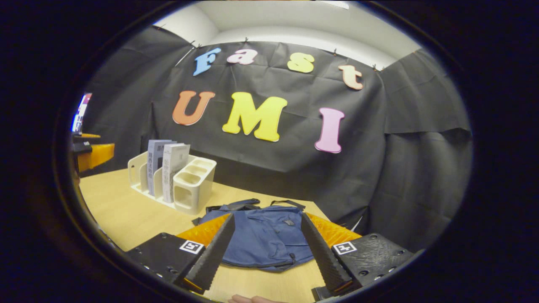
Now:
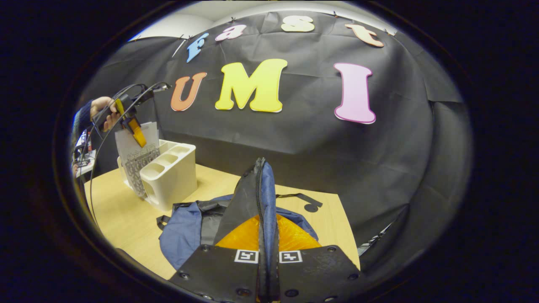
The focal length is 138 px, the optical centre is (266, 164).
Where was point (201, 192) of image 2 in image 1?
[216, 199]
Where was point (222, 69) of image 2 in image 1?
[232, 95]
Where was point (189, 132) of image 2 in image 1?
[192, 147]
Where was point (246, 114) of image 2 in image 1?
[250, 139]
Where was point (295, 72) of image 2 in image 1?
[291, 111]
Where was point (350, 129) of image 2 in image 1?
[324, 156]
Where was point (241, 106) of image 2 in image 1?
[246, 132]
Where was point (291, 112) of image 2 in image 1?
[285, 142]
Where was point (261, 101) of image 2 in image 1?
[264, 131]
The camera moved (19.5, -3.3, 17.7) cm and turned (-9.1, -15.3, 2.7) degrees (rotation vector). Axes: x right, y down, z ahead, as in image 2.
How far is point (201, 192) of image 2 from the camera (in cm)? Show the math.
In image 1: (216, 199)
Lens distortion: too large to triangulate
Depth by eye ≈ 50.4 cm
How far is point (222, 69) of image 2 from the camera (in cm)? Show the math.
In image 1: (232, 95)
Lens distortion: too large to triangulate
Depth by eye ≈ 56.5 cm
